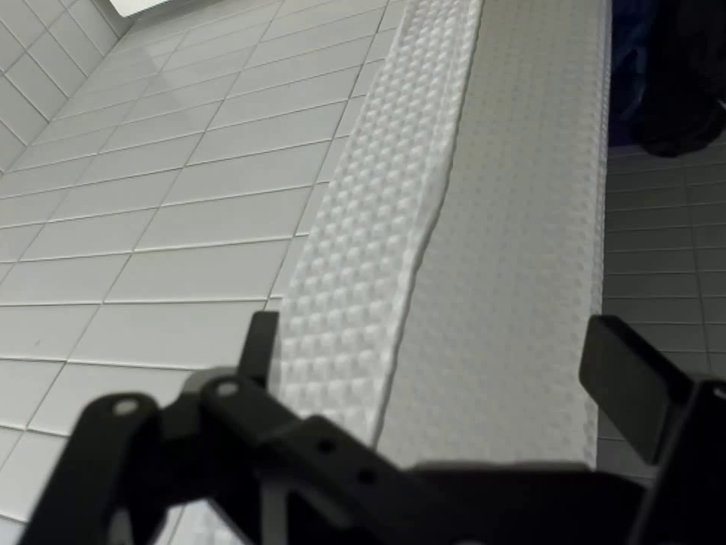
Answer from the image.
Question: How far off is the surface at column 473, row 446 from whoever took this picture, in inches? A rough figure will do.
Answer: 9 inches, roughly.

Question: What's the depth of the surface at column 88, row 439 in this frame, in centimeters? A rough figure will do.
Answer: Looks like 9 centimeters.

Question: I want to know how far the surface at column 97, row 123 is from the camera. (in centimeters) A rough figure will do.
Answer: I'd say 95 centimeters.

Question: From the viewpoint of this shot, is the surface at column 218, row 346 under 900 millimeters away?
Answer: yes

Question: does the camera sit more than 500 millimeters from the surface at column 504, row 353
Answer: no

